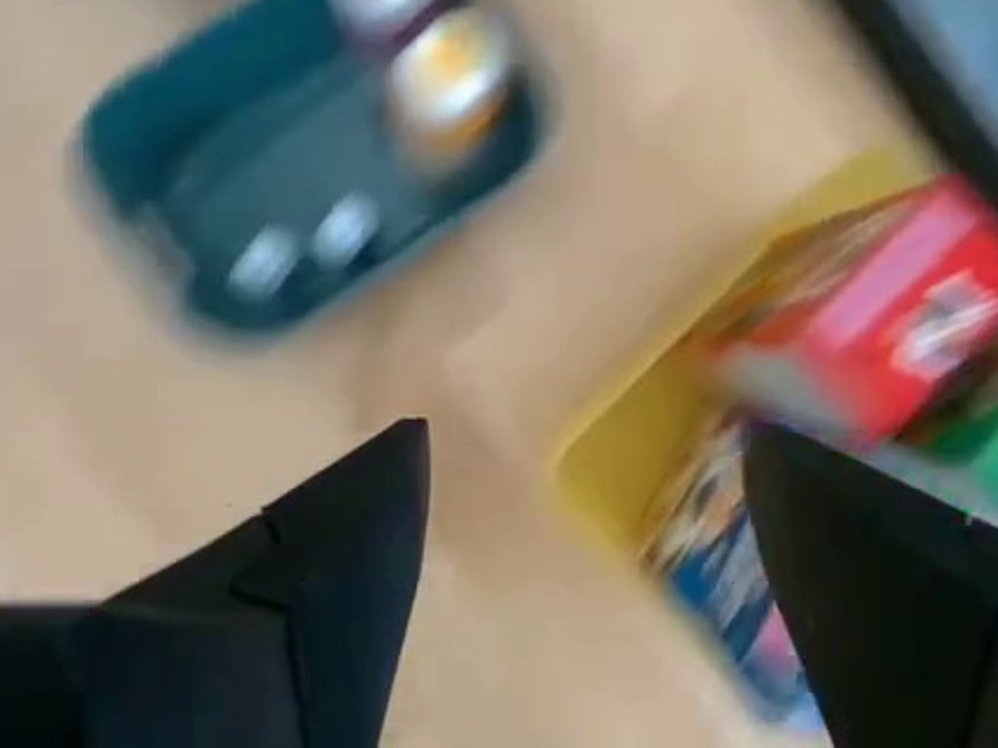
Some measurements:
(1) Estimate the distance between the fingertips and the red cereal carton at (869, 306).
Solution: Distance is 14.0 centimeters.
